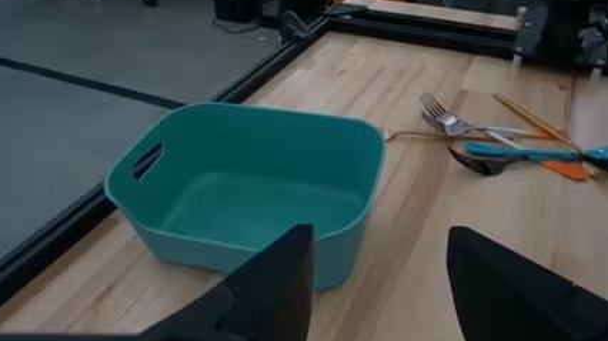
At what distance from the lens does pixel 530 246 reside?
38.1 cm

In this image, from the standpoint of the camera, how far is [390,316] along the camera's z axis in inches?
13.31

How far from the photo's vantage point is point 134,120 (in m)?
2.294

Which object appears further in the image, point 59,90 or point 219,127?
point 59,90

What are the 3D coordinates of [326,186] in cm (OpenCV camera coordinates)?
(2.2, 1.5, 44.8)

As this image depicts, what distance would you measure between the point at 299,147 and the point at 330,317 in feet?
0.534

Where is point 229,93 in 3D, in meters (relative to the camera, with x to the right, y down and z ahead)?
(-0.093, -0.097, 0.592)

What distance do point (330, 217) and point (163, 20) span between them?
3291 millimetres

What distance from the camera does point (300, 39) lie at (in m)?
0.719

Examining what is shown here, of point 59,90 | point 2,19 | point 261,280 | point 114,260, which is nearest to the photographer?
point 261,280

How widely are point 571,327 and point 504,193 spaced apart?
0.409 m

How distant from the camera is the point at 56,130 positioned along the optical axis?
226.6 centimetres

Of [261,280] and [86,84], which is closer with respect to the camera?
[261,280]

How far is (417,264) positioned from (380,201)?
82 millimetres

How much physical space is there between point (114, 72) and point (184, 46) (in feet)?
1.521

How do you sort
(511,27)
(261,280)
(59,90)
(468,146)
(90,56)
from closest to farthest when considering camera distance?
(261,280) → (468,146) → (511,27) → (59,90) → (90,56)

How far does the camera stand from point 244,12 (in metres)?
3.208

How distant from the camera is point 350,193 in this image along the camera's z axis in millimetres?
439

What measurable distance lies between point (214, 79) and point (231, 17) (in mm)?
890

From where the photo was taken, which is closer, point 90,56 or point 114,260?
point 114,260

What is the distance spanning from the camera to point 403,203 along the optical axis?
0.434 metres

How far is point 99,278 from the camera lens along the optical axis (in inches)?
15.21

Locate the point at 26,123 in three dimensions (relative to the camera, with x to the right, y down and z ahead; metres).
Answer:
(-1.331, -0.227, 2.341)
